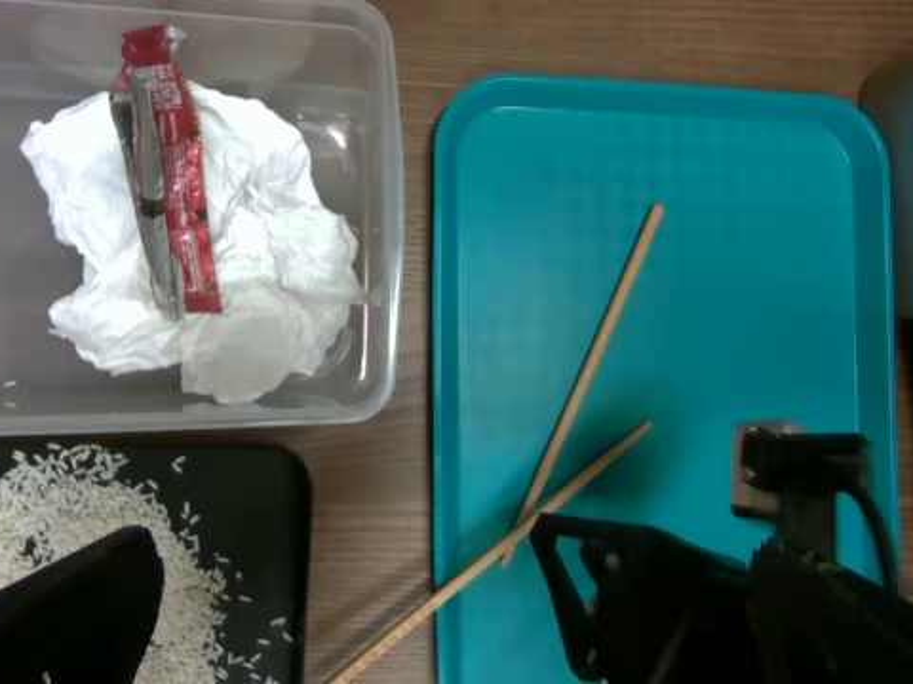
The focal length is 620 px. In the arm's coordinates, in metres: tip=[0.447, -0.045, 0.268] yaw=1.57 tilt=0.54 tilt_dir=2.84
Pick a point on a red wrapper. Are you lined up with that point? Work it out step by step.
Red wrapper: pixel (149, 44)
Spot straight below the gripper: (375, 426)
Gap right in the image ≈ -0.098 m
Gap up in the image ≈ 0.164 m
Image right, in the arm's axes = (cos(yaw), sin(yaw)) = (cos(1.57), sin(1.57)) = (0.001, 1.000)
Image up, in the arm's axes = (-sin(yaw), cos(yaw)) = (-1.000, 0.001)
Move = gap right × image right + gap up × image up = -0.098 × (0.001, 1.000) + 0.164 × (-1.000, 0.001) = (-0.164, -0.098) m
New position = tip + move = (0.447, -0.045) + (-0.164, -0.098) = (0.283, -0.143) m
Length of the move = √((-0.164)² + (-0.098)²) = 0.191 m
Lined up (within 0.02 m)? 0.191 ≥ 0.02, so no
